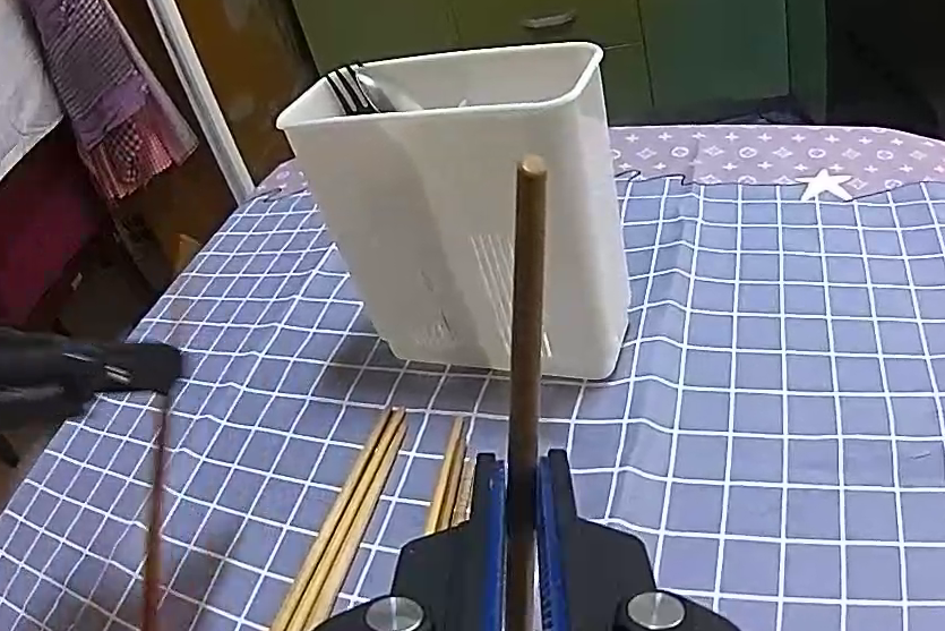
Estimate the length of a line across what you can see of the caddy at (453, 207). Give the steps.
Physical size ≈ 16.4 cm
Endpoints: (436, 54), (471, 367)
Size in pixels = sqrt((471 - 436)^2 + (367 - 54)^2) = 315 px
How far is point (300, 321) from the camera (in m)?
0.451
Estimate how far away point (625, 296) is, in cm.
35.4
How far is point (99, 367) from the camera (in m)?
0.204
